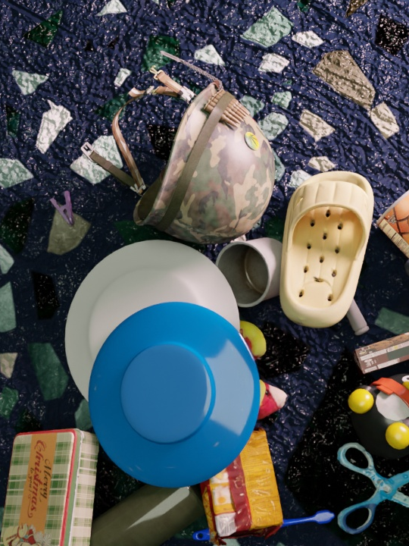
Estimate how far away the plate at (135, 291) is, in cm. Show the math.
Edge pixels: (66, 358), (228, 281)
True size across the view ≈ 22.9 cm
Size in the image = √((228 − 66)² + (358 − 281)²) = 179 px
Focal length ≈ 690 px
Distance = focal length × true size ÷ size in the image = 690 × 22.9 ÷ 179 = 88.3 cm
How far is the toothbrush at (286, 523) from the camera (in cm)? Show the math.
Edge pixels: (192, 536), (334, 515)
True size across the view ≈ 18.2 cm
Size in the image = √((334 − 192)² + (536 − 515)²) = 144 px
Distance = focal length × true size ÷ size in the image = 690 × 18.2 ÷ 144 = 87.2 cm
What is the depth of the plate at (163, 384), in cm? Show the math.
Edge pixels: (174, 301), (174, 488)
True size across the view ≈ 22.6 cm
Size in the image = 488 − 301 = 187 px
Distance = focal length × true size ÷ size in the image = 690 × 22.6 ÷ 187 = 83.4 cm
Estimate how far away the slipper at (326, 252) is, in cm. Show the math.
Edge pixels: (330, 171), (322, 327)
True size across the view ≈ 19.4 cm
Size in the image = √((330 − 322)² + (327 − 171)²) = 156 px
Distance = focal length × true size ÷ size in the image = 690 × 19.4 ÷ 156 = 85.8 cm
